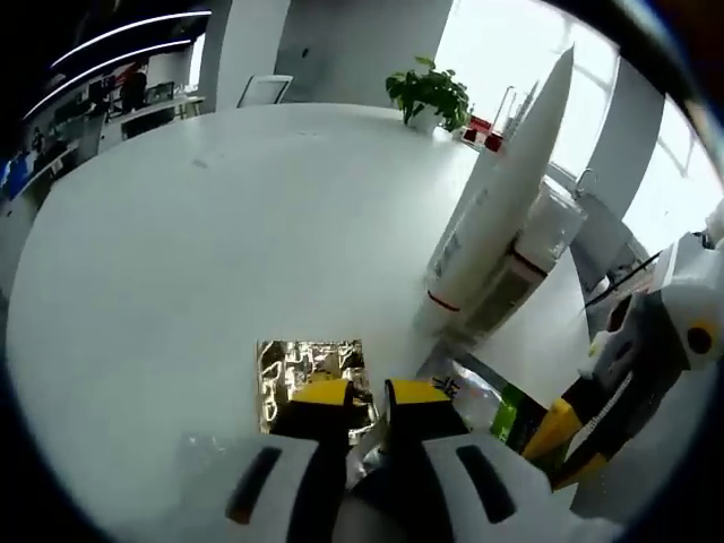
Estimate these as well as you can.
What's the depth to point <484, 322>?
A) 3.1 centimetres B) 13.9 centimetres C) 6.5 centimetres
B
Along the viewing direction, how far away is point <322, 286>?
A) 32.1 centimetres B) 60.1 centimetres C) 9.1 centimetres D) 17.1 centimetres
D
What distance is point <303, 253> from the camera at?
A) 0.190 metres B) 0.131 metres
A
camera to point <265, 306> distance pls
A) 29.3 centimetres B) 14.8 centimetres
B
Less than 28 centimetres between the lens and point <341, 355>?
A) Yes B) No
A
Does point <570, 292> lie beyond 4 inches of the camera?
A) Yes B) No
A
